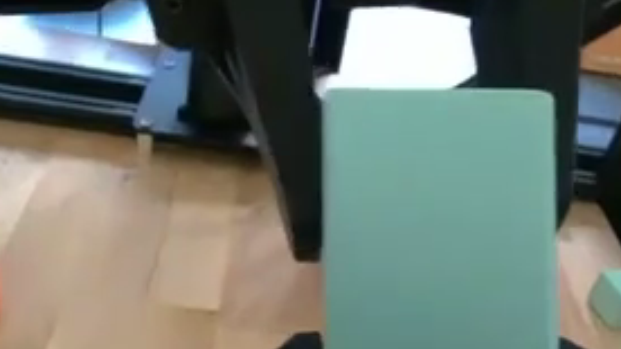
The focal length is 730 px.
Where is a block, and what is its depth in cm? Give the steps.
Position in the image: (439, 201)
Edge pixels: (328, 329), (559, 326)
Span in pixels = sqrt((559 - 328)^2 + (329 - 326)^2) = 231 px
Real span: about 3.0 cm
Distance from the camera = focal length * real span / span in pixels = 730 * 3.0 / 231 = 9.5 cm
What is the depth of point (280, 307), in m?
0.479
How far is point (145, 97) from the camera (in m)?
0.602
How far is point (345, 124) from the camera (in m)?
0.095
